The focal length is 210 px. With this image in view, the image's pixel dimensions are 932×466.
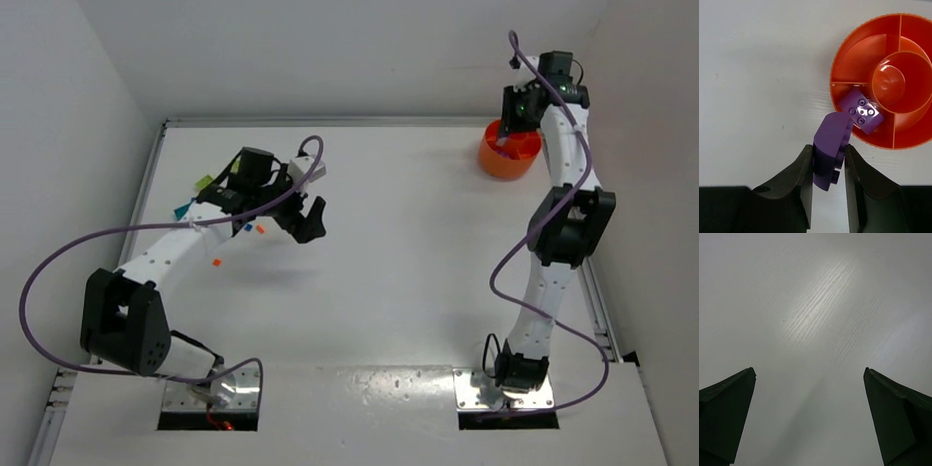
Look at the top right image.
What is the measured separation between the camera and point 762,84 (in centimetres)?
33.5

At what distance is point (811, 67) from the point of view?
32.2 cm

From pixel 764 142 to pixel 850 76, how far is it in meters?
0.174

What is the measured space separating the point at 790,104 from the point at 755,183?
0.148 metres

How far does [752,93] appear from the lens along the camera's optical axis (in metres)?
0.339

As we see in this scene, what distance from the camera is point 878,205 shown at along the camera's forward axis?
0.146ft

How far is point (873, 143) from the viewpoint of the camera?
234 mm

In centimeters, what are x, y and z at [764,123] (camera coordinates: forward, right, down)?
(34.2, -8.3, 1.2)

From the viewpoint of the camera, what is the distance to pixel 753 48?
33.0 centimetres

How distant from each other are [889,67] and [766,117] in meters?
0.202

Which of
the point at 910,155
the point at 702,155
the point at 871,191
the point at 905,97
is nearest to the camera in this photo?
the point at 871,191

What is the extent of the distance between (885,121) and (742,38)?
9.80 inches

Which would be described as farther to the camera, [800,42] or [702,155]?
[702,155]

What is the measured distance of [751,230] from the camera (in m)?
0.041

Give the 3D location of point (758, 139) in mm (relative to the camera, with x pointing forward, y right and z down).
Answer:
(347, -92, 37)

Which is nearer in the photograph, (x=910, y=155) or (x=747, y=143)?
(x=910, y=155)

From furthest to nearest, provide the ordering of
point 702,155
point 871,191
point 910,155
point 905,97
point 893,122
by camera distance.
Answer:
point 702,155, point 910,155, point 905,97, point 893,122, point 871,191

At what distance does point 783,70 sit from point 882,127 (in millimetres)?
173

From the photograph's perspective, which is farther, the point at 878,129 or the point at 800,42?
the point at 800,42

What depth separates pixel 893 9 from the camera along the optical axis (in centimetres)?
29.6

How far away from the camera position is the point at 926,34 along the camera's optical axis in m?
0.227

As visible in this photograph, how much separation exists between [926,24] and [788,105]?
21.8 cm

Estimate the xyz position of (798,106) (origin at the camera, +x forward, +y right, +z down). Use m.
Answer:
(0.332, -0.026, -0.016)
